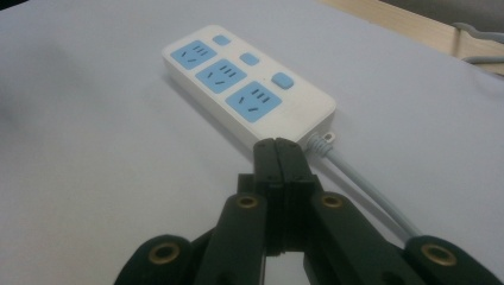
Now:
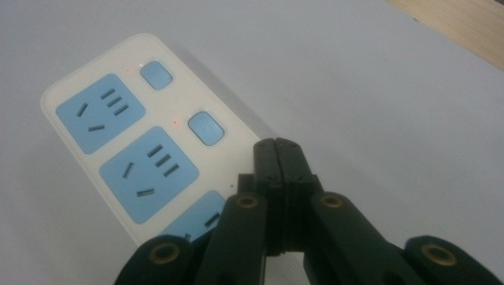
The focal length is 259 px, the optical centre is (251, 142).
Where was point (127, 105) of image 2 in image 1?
[207, 51]
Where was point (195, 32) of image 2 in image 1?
[237, 32]
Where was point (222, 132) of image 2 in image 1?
[258, 60]
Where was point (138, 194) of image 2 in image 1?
[216, 83]
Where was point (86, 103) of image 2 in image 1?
[185, 51]
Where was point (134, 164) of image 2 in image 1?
[213, 73]
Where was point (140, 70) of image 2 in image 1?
[213, 38]
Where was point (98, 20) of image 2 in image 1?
[180, 29]
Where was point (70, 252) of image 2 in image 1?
[170, 128]
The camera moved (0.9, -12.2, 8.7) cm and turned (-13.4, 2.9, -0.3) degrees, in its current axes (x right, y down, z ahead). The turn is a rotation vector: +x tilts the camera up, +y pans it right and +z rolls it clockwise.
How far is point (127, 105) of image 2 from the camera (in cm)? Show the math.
In image 1: (207, 51)
Lens distortion: small
Without the rotation = (207, 51) rotated by (13.4, -2.9, 0.3) degrees = (188, -26)
Disparity in y = -26 - 105 = -131 px
Pixels from centre = -26 - 142 = -168 px
Depth = (focal length × move down - pixels from centre × move ahead) / disparity = (259 × (-12.2) - (-168) × 8.7) / (-131) = (-3159.8 - (-1461.6)) / (-131) = -1698.2 / (-131) = 13.0 cm
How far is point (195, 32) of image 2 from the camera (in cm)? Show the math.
In image 1: (237, 32)
Lens distortion: small
Without the rotation = (237, 32) rotated by (13.4, -2.9, 0.3) degrees = (222, -50)
Disparity in y = -50 - 32 = -82 px
Pixels from centre = -50 - 142 = -192 px
Depth = (focal length × move down - pixels from centre × move ahead) / disparity = (259 × (-12.2) - (-192) × 8.7) / (-82) = (-3159.8 - (-1670.4)) / (-82) = -1489.4 / (-82) = 18.2 cm
